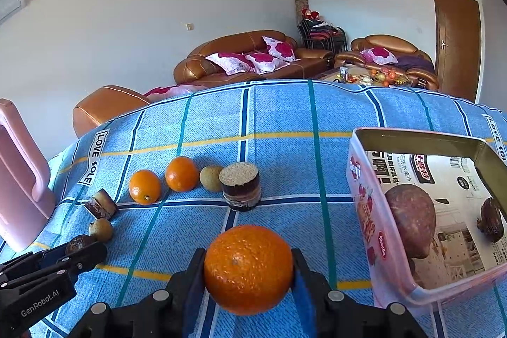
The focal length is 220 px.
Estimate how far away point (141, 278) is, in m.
0.149
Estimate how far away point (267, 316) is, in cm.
11.5
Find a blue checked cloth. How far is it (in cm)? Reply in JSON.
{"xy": [272, 125], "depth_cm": 22.4}
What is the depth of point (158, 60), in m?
1.833
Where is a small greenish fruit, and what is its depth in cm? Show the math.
Position in the image: (211, 178)
Opposite edges: (210, 191), (212, 165)
Size in the image = sqrt((212 - 210)^2 + (191 - 165)^2) = 26 px
Physical size ≈ 2.4 cm
Distance from the camera = focal length * physical size / size in the image = 220 * 2.4 / 26 = 20.3 cm
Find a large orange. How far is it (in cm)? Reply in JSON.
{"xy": [249, 269], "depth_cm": 9.1}
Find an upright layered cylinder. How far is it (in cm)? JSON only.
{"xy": [242, 186], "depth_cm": 16.7}
